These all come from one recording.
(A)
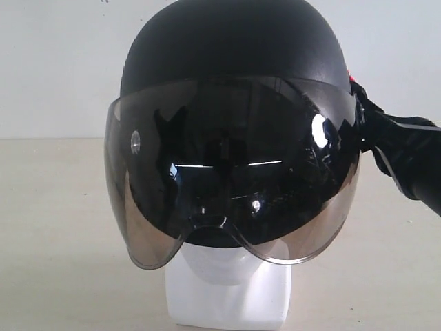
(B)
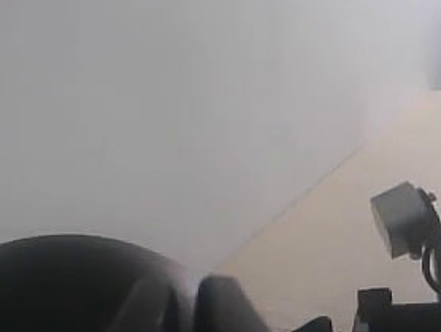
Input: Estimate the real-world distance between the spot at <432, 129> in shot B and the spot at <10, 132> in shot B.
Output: Approx. 111 centimeters
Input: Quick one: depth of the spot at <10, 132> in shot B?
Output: Approx. 82 centimeters
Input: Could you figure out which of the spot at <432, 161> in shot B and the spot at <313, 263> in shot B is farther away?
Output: The spot at <432, 161> in shot B
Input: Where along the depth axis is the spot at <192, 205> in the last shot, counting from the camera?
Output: Approx. 111 centimeters
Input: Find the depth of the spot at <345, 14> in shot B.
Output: Approx. 151 centimeters
